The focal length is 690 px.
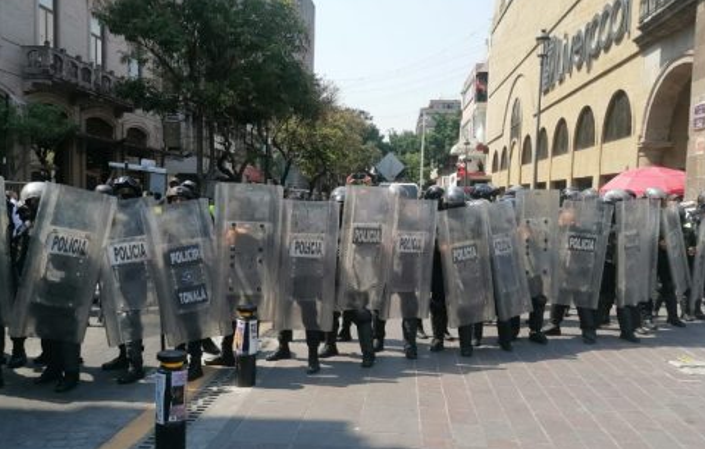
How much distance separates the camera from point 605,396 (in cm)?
592

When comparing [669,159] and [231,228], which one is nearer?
[231,228]

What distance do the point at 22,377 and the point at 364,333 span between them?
3.23 meters

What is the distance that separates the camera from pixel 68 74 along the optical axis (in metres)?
22.1

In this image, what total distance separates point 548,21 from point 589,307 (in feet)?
91.4

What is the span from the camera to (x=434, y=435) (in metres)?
4.85

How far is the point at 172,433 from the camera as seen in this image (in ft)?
13.1

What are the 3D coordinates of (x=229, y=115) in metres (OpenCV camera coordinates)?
(-3.90, -3.47, 22.20)

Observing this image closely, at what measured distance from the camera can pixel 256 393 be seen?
230 inches

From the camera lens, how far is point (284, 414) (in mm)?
5277

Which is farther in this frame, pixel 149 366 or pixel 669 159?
pixel 669 159

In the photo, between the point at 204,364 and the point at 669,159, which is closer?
the point at 204,364

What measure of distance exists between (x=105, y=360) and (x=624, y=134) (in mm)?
18302

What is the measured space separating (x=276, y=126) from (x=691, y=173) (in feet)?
77.2

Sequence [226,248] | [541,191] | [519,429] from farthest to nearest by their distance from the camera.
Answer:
[541,191] → [226,248] → [519,429]

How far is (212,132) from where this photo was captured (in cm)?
2286

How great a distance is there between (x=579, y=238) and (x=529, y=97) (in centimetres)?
3126

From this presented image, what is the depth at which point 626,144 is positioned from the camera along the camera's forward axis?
20.6 m

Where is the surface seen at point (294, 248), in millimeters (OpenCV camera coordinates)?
(-572, 240, 6832)

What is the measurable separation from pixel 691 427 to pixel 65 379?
5.06 metres

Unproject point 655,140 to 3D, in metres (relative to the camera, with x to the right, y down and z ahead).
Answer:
(8.05, -2.23, 18.58)

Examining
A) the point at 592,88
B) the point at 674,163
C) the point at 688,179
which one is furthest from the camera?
the point at 592,88

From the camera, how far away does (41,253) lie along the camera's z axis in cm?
579
